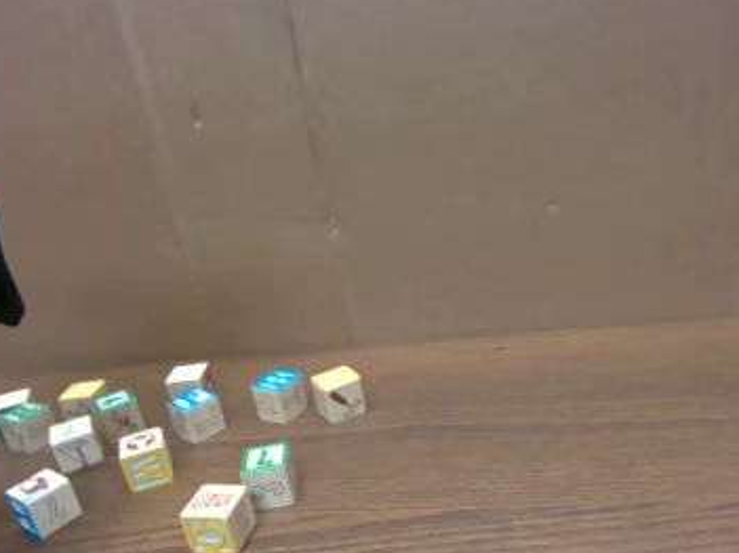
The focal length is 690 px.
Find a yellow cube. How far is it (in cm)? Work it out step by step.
Location: (144, 453)
Opposite edges: (138, 434), (153, 486)
Apparent size = sqrt((153 - 138)^2 + (486 - 434)^2) = 54 px
Physical size: about 3.9 cm
Depth = focal length * physical size / apparent size = 690 * 3.9 / 54 = 49.8 cm
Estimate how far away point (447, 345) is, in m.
0.63
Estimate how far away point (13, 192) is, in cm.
64.6
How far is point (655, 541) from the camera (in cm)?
36.1
